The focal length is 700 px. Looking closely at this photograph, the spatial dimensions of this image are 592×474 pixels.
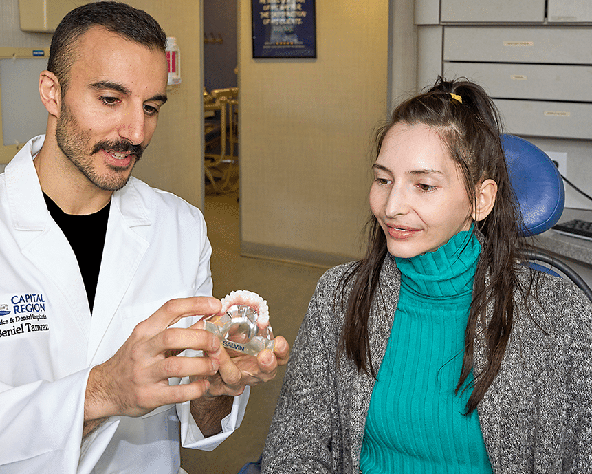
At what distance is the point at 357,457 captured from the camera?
135 centimetres

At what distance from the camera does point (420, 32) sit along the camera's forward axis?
110 inches

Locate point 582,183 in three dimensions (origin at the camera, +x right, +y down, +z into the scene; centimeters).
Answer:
(115, -22, 284)

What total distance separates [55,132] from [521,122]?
1900 millimetres

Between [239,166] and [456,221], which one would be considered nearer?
[456,221]

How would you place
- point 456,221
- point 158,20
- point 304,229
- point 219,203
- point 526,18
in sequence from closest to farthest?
point 456,221 < point 526,18 < point 158,20 < point 304,229 < point 219,203

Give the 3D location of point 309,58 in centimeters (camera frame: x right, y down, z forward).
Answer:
(9, -120, 469)

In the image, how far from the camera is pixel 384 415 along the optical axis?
134 cm

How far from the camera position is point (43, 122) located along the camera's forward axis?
2488 millimetres

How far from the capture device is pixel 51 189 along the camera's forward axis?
144cm

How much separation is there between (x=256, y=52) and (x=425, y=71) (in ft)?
7.69

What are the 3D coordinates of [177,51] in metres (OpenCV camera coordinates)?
(-0.55, -0.86, 3.23)

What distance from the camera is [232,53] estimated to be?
9109 millimetres

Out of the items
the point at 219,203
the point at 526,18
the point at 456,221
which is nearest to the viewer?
the point at 456,221

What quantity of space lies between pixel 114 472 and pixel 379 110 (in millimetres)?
3485

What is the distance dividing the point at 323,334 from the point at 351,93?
3.36m

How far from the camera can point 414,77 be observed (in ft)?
9.56

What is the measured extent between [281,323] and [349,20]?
6.54ft

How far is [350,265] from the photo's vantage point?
60.7 inches

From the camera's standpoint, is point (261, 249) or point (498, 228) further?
point (261, 249)

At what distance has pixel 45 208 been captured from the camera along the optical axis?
4.57 feet

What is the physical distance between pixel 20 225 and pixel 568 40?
208 centimetres

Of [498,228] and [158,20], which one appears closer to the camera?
[498,228]
